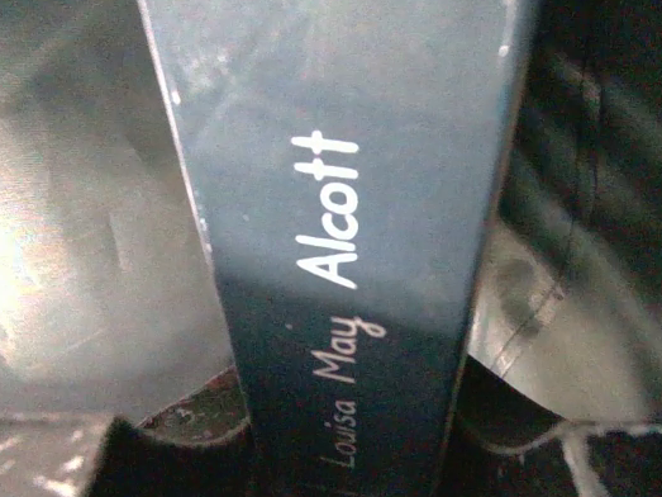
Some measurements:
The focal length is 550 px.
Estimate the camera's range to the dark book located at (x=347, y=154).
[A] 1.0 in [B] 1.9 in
B

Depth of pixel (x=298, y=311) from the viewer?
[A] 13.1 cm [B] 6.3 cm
B

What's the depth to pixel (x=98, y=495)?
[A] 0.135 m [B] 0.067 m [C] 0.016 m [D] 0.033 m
D

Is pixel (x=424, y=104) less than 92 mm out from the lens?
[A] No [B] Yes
B

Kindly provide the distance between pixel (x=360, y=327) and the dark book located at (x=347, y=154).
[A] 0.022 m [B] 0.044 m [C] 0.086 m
A

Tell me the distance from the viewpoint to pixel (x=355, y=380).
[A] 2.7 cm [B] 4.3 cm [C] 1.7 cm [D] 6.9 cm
D

